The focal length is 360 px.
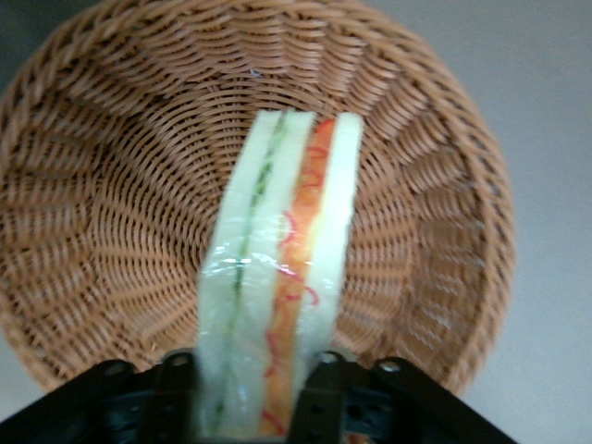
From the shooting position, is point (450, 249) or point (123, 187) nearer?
point (450, 249)

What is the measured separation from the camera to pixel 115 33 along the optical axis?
6.66 inches

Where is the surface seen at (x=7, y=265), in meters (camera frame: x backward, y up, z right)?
(-0.205, -0.022, -0.167)

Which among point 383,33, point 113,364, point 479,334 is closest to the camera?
point 113,364

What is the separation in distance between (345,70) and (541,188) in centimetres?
15.3

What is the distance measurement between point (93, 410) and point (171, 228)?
5.91 inches

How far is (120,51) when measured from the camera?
0.177 meters

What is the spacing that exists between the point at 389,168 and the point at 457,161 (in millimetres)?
44

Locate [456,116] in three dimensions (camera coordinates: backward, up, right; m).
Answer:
(-0.169, 0.053, 0.075)

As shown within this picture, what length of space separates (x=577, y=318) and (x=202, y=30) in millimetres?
307

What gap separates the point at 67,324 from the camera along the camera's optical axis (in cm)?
23.3

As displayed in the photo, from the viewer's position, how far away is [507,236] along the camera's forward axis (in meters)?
0.183

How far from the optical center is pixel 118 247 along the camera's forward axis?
0.787 feet

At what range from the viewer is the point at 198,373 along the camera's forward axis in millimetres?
118

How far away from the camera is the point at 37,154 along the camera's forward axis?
195mm

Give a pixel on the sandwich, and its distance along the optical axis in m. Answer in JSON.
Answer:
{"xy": [277, 286], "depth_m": 0.120}

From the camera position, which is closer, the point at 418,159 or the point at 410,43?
the point at 410,43

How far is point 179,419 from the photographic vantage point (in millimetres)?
85

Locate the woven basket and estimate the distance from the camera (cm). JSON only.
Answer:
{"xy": [111, 185], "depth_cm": 22.9}
